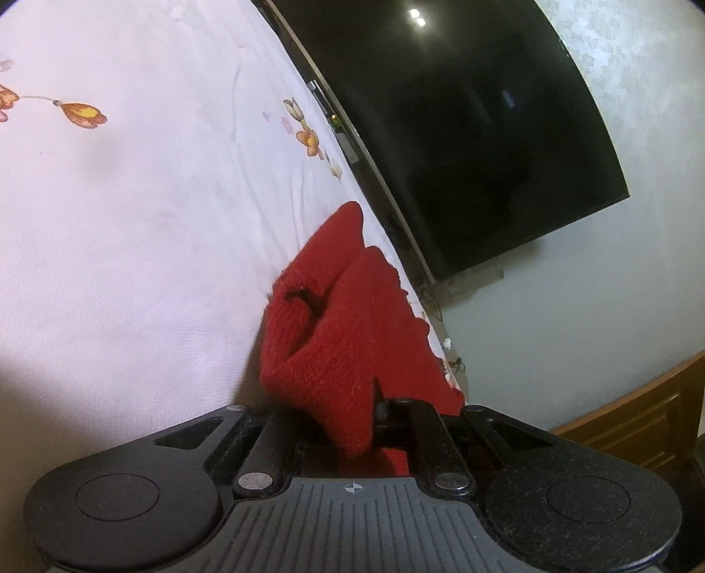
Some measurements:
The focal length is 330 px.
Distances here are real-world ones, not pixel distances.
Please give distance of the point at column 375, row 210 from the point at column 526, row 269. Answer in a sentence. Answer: Between the point at column 375, row 210 and the point at column 526, row 269, the distance is 62.8 centimetres.
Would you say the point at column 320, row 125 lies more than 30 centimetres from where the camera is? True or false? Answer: True
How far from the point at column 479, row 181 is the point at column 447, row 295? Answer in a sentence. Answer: The point at column 447, row 295 and the point at column 479, row 181 sit about 41.1 centimetres from each other.
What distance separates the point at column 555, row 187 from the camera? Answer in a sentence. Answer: The point at column 555, row 187 has a depth from the camera of 78.1 centimetres.
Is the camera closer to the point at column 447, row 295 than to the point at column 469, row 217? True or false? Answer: False
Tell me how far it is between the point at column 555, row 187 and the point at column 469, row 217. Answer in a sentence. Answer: In the real scene, the point at column 555, row 187 and the point at column 469, row 217 are separated by 27.3 centimetres, point to point.
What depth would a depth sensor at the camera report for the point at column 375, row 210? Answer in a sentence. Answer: Along the camera's viewing axis, the point at column 375, row 210 is 91.3 centimetres out.
